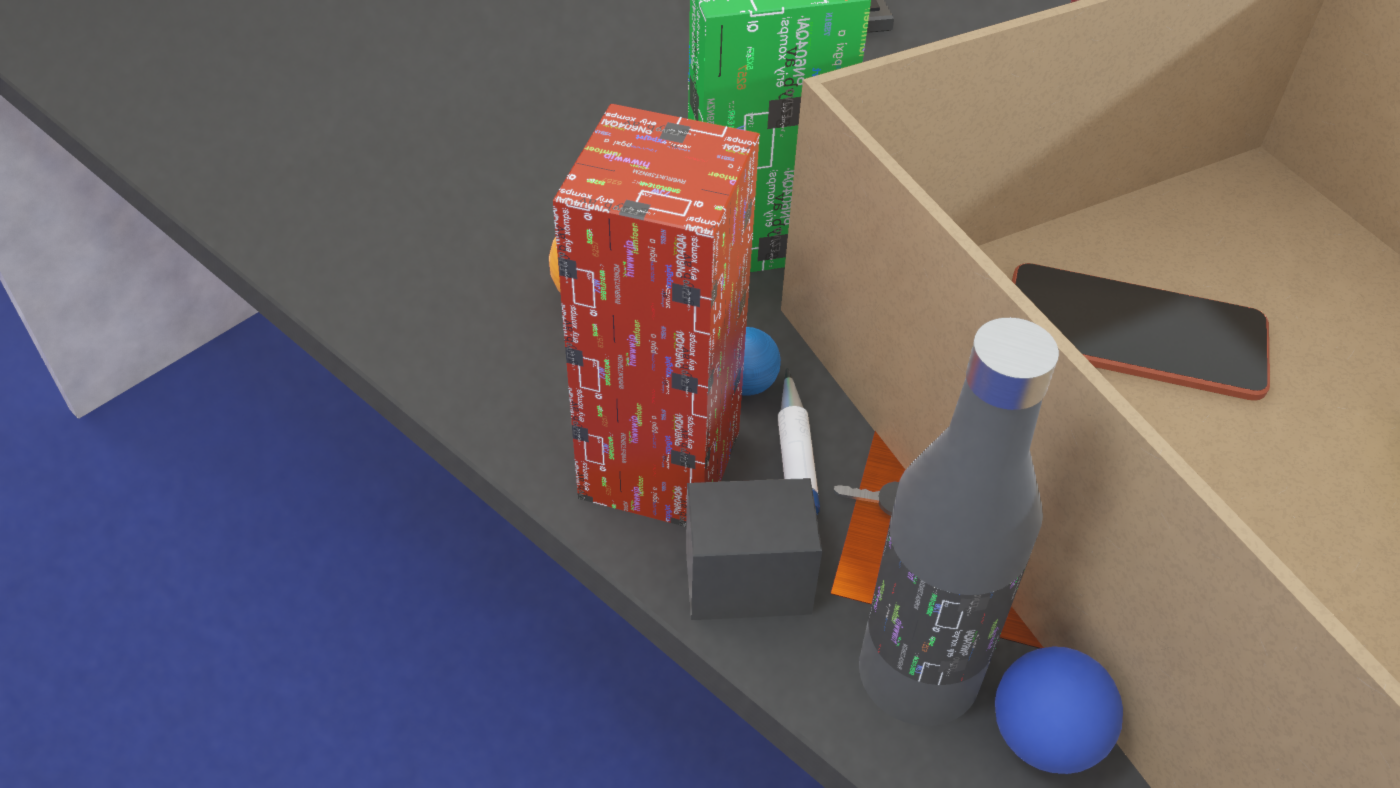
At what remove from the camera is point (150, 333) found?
4.990 ft

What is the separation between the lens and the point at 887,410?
70.6 cm

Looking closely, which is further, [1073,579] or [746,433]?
[746,433]

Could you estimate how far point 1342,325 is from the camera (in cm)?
79.1

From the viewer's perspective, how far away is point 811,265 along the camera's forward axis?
0.732 m

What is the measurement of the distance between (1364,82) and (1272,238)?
11.2cm

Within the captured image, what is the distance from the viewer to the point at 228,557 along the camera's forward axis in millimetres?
1381

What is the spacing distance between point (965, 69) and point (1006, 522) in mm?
317

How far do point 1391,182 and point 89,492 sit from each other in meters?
1.321

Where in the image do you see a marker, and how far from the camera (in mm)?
(796, 438), 702 mm

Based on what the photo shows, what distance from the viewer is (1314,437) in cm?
72.9

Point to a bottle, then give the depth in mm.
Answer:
(960, 535), 499 mm

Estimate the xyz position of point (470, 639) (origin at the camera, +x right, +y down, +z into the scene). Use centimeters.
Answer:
(-24.0, 25.6, 131.9)

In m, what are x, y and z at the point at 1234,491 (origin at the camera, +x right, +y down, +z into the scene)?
(0.297, 0.054, 0.701)

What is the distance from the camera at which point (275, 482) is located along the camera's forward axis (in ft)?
4.759

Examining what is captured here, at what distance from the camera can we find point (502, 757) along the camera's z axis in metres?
1.233

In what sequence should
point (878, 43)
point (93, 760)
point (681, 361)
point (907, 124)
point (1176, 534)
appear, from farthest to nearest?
point (93, 760), point (878, 43), point (907, 124), point (681, 361), point (1176, 534)

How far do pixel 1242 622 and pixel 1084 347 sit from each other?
29.7 cm

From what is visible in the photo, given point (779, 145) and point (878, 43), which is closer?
point (779, 145)
